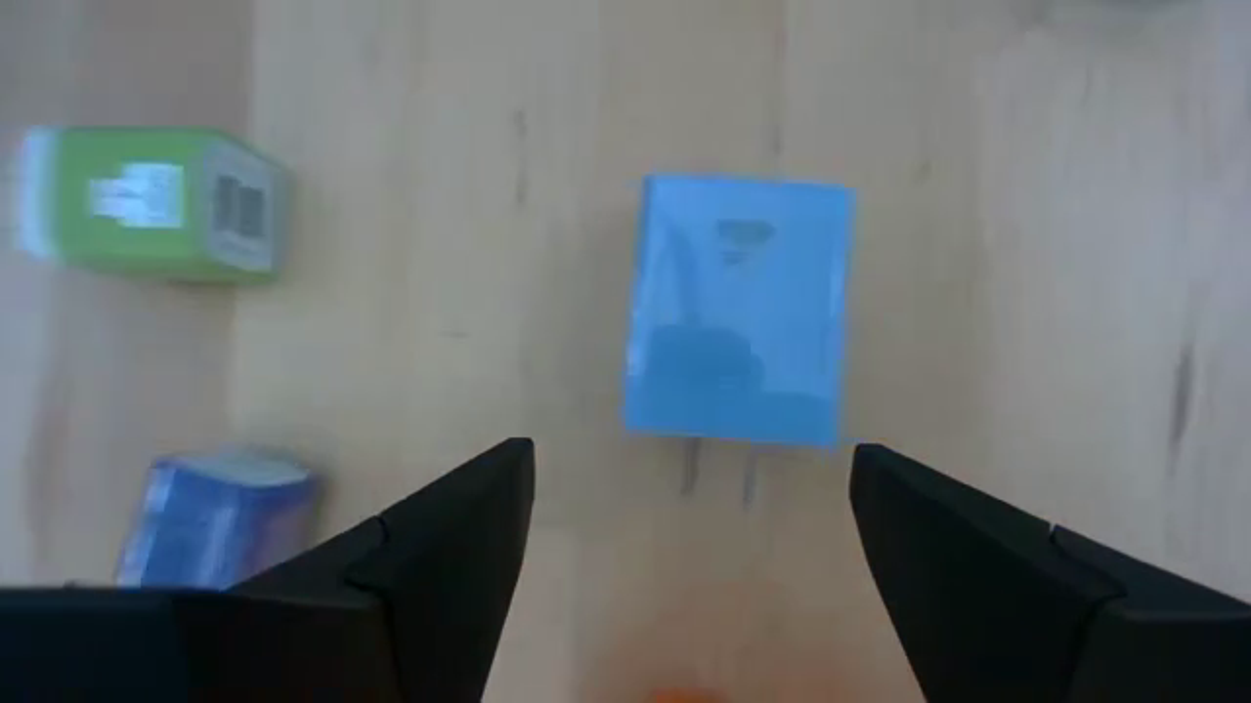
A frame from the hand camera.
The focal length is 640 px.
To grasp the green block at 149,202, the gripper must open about 3.2 cm.
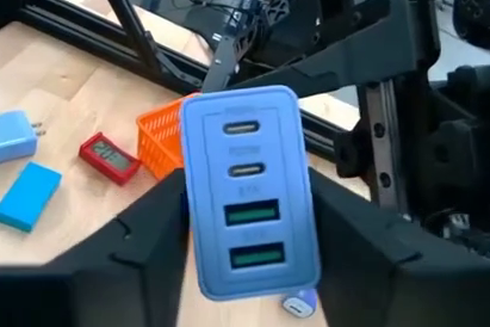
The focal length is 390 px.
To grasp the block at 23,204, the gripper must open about 3.5 cm.
